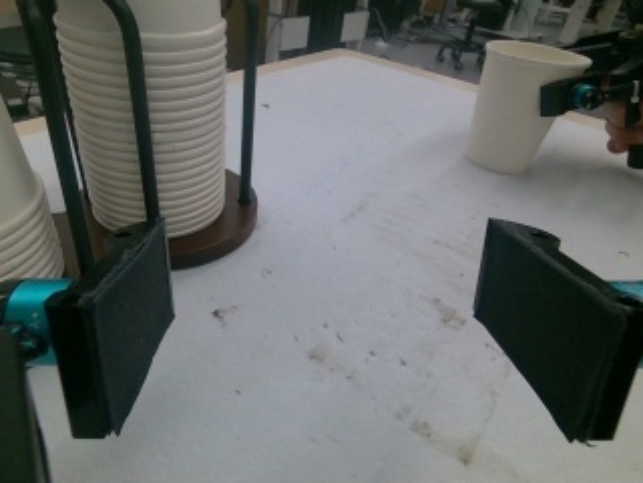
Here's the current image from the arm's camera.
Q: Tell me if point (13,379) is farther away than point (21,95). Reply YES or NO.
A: NO
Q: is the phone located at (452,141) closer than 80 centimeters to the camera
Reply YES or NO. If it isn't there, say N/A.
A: N/A
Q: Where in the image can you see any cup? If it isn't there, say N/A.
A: (523,107)
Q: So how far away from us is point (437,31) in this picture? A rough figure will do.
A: 415 centimeters
